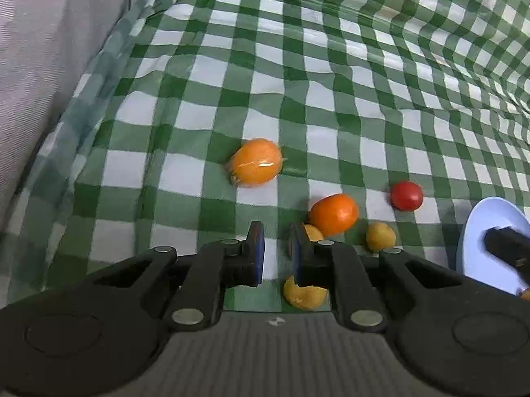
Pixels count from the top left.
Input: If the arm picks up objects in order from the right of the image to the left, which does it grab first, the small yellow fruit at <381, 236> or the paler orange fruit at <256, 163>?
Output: the small yellow fruit
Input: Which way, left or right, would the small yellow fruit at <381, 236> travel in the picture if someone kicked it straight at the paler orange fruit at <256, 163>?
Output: left
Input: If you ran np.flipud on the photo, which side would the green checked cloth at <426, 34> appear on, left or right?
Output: right
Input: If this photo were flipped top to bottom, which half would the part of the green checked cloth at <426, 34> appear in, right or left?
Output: right
